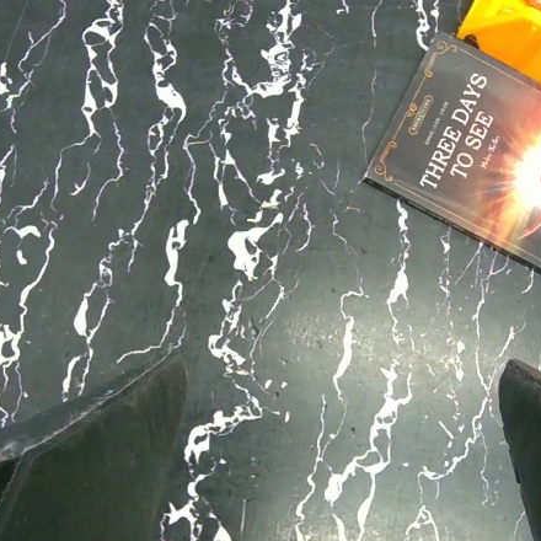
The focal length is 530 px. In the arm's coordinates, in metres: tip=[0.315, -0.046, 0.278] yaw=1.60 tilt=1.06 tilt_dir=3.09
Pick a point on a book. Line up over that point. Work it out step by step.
Book: pixel (499, 156)
Going straight down, the gripper lands at: (290, 383)
Offset right in the image ~ 0.172 m
Offset up in the image ~ 0.190 m
Image right, in the arm's axes = (cos(yaw), sin(yaw)) = (cos(1.60), sin(1.60)) = (-0.029, 1.000)
Image up, in the arm's axes = (-sin(yaw), cos(yaw)) = (-1.000, -0.029)
Move = offset right * image right + offset up * image up = 0.172 * (-0.029, 1.000) + 0.190 * (-1.000, -0.029) = (-0.195, 0.166) m
Target = tip + move = (0.315, -0.046) + (-0.195, 0.166) = (0.120, 0.120) m
Distance to move = sqrt((-0.195)**2 + 0.166**2) = 0.256 m
Lined up before the move (within 0.02 m)? 0.256 >= 0.02, so no
